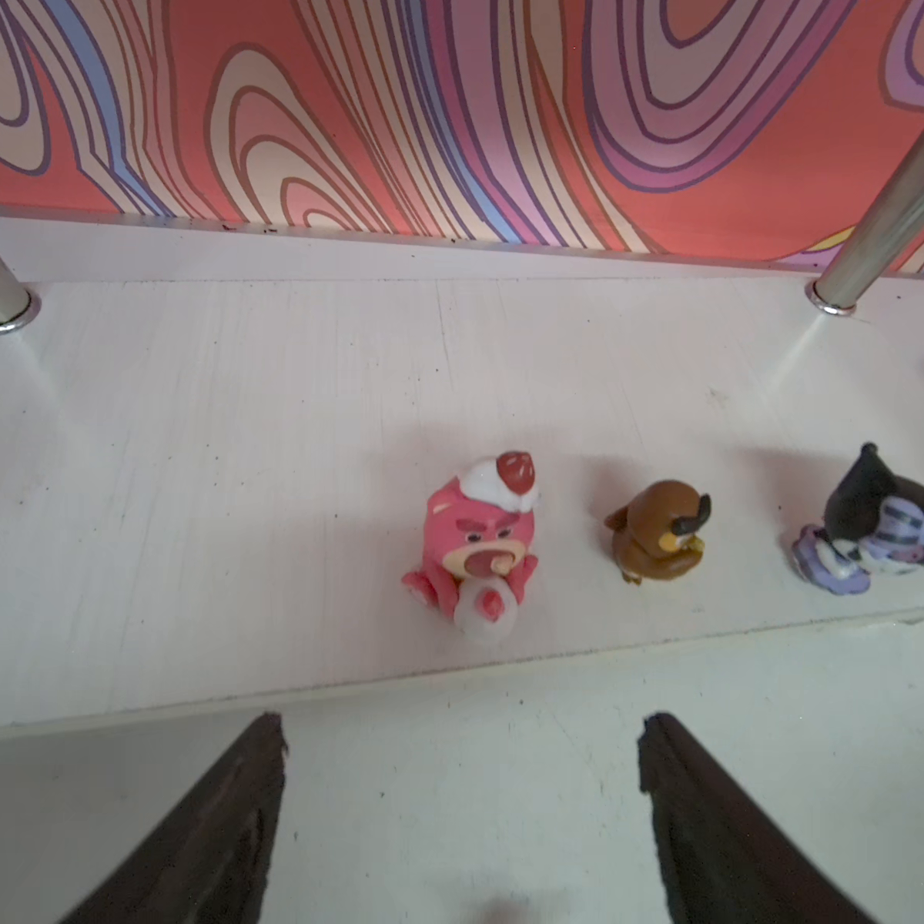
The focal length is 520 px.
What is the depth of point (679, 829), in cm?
8.0
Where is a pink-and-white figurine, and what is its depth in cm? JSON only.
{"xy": [477, 569], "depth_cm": 16.2}
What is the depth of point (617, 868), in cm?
21.3
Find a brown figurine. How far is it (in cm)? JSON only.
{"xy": [656, 544], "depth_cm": 18.4}
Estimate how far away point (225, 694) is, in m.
0.17
